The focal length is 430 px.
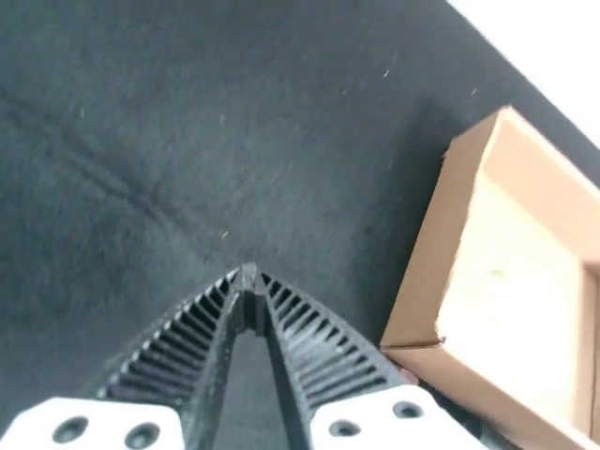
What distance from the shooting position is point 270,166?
201 mm

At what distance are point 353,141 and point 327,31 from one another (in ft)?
0.24

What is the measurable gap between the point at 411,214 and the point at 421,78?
10.5cm

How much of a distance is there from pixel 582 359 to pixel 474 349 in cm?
8.9

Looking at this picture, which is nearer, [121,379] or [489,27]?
[121,379]

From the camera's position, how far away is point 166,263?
0.16m

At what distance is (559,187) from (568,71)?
144 millimetres

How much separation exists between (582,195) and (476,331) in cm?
11.3

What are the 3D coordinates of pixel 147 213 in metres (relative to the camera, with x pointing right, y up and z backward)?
(-0.056, 0.002, -0.167)

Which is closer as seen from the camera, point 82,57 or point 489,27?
point 82,57

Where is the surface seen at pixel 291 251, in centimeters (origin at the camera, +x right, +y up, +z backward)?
(0.0, -1.5, -19.0)

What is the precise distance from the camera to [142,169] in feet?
0.56

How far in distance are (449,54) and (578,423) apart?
247mm

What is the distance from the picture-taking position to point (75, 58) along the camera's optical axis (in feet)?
0.57

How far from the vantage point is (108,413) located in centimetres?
7.3

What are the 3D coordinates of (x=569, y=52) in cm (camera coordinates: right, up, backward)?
(21.8, 12.9, -33.2)

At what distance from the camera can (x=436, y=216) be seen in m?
0.23

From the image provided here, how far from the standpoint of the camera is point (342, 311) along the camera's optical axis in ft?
0.62

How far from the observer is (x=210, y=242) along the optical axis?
176 mm

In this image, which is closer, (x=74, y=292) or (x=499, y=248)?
(x=74, y=292)

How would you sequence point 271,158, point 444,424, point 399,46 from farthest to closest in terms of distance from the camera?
point 399,46
point 271,158
point 444,424

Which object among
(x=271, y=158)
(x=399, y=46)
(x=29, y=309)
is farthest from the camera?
(x=399, y=46)

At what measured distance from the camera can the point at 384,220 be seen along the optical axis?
0.22 meters
